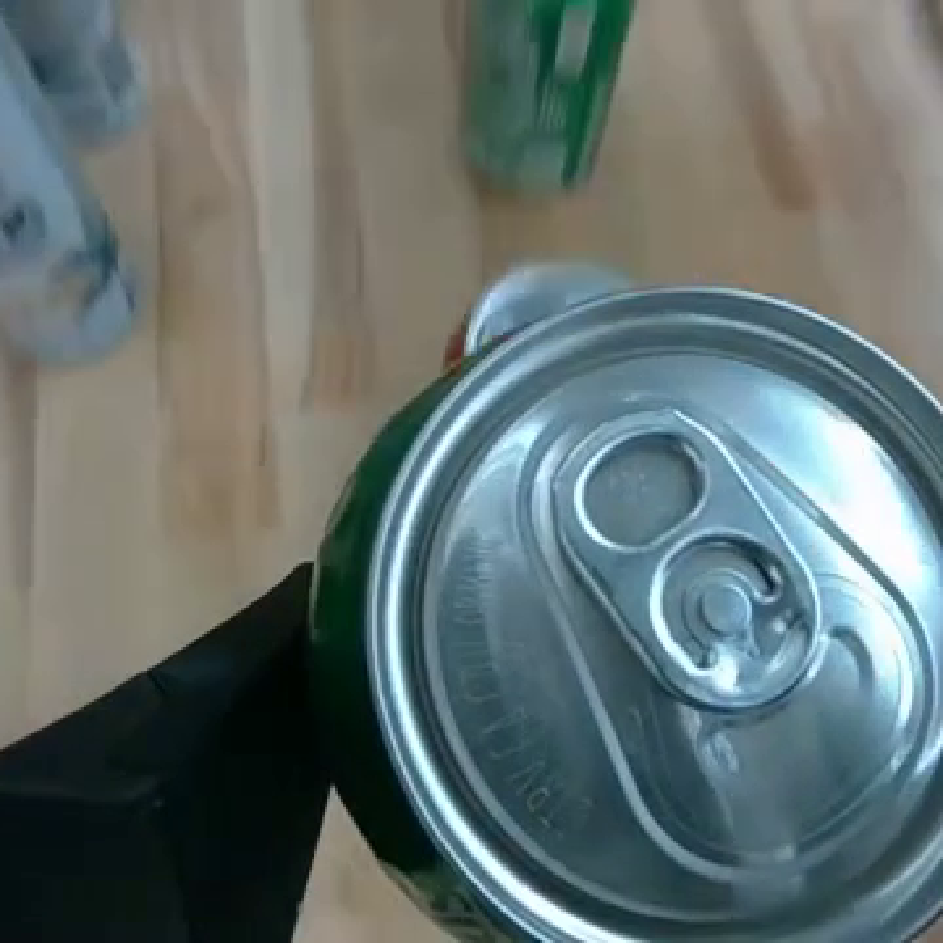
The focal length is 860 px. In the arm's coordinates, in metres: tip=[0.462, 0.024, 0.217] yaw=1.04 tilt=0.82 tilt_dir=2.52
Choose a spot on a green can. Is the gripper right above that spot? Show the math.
Green can: pixel (546, 43)
Where the gripper would land: (644, 609)
Error right in the image ~ -0.008 m
Error up in the image ~ 0.242 m
Image right, in the arm's axes = (cos(yaw), sin(yaw)) = (cos(1.04), sin(1.04)) = (0.506, 0.862)
Image up, in the arm's axes = (-sin(yaw), cos(yaw)) = (-0.862, 0.506)
Move = error right * image right + error up * image up = -0.008 * (0.506, 0.862) + 0.242 * (-0.862, 0.506) = (-0.213, 0.116) m
Target = tip + move = (0.462, 0.024) + (-0.213, 0.116) = (0.249, 0.140) m
Length of the move = sqrt((-0.213)**2 + 0.116**2) = 0.243 m
Lined up (within 0.02 m)? 0.243 >= 0.02, so no
